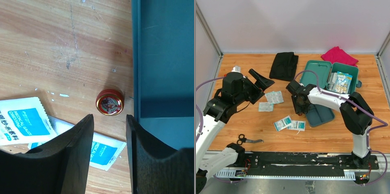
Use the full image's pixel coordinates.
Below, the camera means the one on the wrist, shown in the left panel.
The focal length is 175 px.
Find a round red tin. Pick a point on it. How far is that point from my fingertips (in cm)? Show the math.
Where the fingertips would meet: at (109, 118), depth ≈ 14.9 cm
Round red tin: at (109, 102), depth ≈ 15.6 cm
Ahead = object depth − fingertip depth = 15.6 − 14.9 = 0.7 cm
Right of the fingertips ≈ 0.0 cm
Down from the fingertips ≈ -1.4 cm
Straight-line distance = √(ahead² + right² + down²) = √(0.7² + 0.0² + (-1.4)²) = 1.6 cm
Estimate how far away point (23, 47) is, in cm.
14.1
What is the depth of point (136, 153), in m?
0.075
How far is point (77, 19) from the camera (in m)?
0.127
